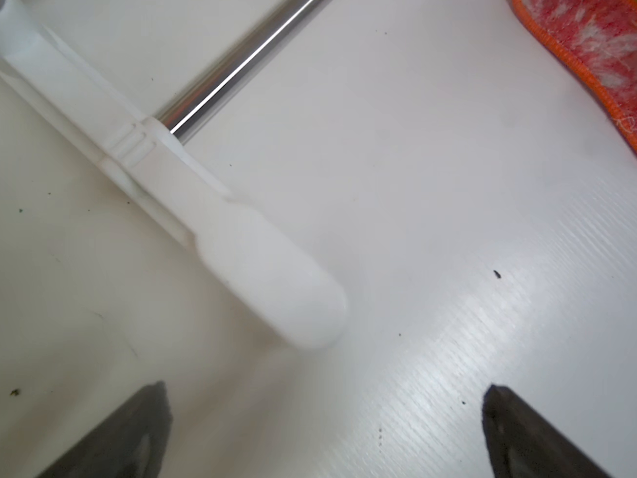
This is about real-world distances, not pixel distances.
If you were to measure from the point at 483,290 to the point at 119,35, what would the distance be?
262mm

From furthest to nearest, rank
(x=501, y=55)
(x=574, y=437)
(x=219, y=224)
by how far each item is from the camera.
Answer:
(x=501, y=55) → (x=574, y=437) → (x=219, y=224)

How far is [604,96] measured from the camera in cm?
22.3

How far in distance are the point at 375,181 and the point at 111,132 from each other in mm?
136

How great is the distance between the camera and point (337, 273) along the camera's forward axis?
182 millimetres

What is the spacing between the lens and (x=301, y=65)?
20.6 cm

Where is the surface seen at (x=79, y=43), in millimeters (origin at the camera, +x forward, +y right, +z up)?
(192, -142, 110)

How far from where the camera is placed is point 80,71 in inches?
5.70

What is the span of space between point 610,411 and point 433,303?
114 millimetres

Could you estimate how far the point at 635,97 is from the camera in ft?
0.738

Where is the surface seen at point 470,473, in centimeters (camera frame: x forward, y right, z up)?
(17.0, 7.7, -11.1)

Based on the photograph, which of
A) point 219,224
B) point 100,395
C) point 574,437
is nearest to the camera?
point 219,224

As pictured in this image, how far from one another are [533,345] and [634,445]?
0.072m

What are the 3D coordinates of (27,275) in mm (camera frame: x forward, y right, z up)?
(166, -143, -16)

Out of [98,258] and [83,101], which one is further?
[98,258]

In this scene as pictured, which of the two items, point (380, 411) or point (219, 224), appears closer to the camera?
point (219, 224)

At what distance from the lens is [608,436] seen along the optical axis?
181 mm

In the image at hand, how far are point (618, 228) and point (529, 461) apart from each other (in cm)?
20.4

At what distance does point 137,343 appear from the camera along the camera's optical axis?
16.5 centimetres

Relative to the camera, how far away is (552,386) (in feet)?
0.601

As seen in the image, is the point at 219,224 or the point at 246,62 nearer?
the point at 219,224

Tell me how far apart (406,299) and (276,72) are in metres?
0.153

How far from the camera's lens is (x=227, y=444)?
161 mm
